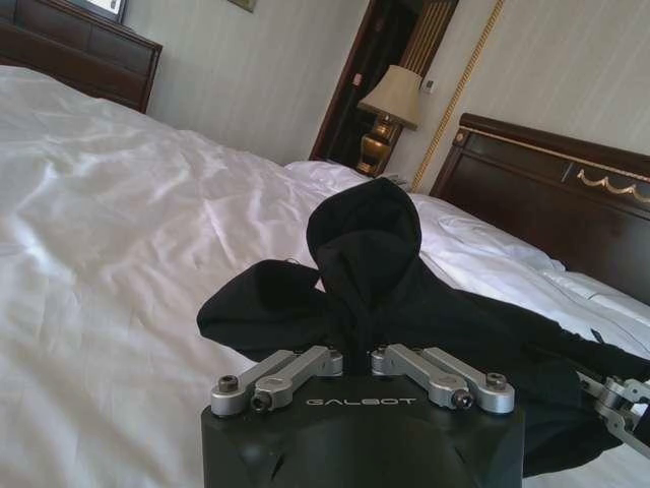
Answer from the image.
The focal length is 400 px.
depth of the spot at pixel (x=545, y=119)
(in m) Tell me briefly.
About 2.02 metres.

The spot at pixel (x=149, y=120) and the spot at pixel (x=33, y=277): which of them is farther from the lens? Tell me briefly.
My answer is the spot at pixel (x=149, y=120).

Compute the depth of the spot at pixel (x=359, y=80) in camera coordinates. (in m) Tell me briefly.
The depth is 3.68 metres.

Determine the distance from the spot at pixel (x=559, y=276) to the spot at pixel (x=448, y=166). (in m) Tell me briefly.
My estimate is 1.17 metres.

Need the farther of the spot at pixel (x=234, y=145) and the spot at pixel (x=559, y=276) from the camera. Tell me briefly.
The farther one is the spot at pixel (x=234, y=145).

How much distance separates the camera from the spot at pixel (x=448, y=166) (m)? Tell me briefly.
It's about 2.41 metres away.

